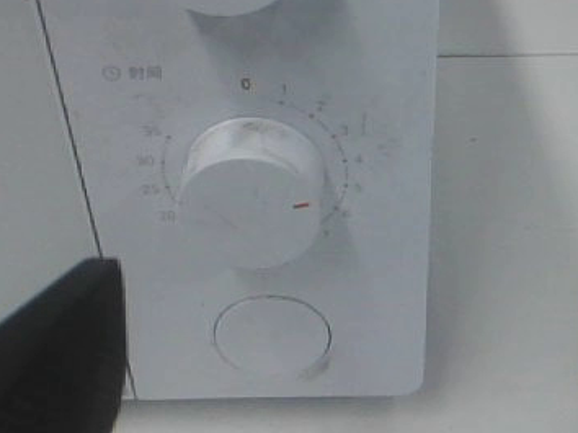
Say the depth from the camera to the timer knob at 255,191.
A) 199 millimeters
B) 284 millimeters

A

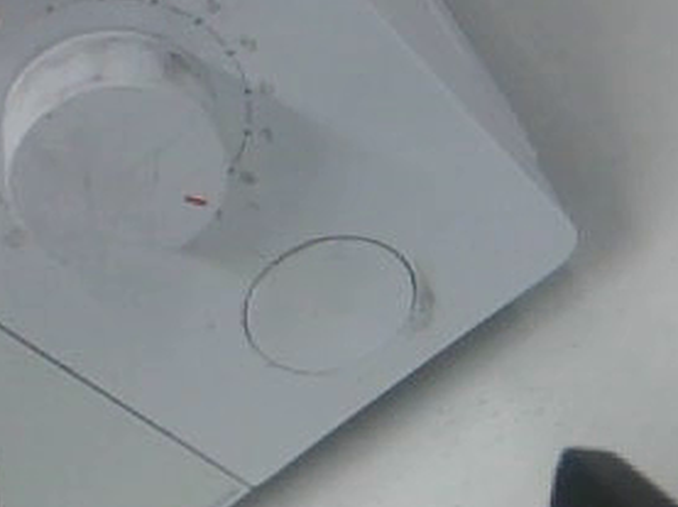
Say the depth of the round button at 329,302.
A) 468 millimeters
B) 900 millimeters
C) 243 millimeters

C

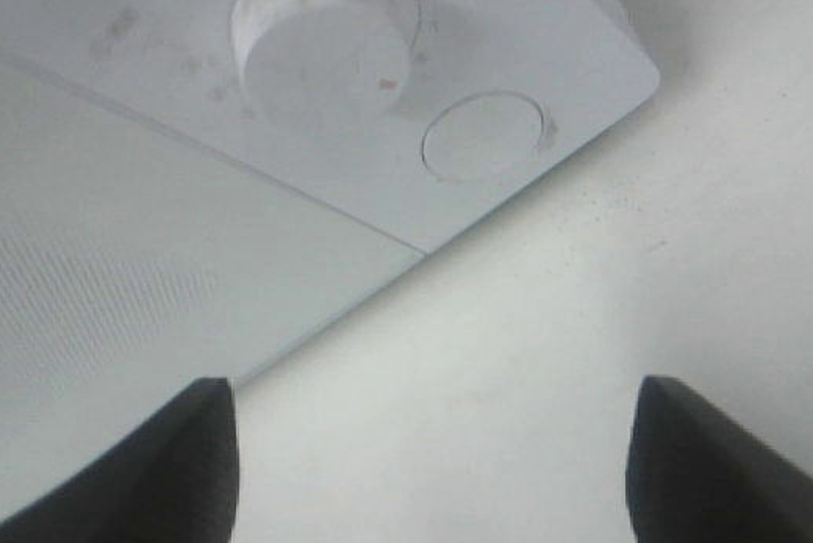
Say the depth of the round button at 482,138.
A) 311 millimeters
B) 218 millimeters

B

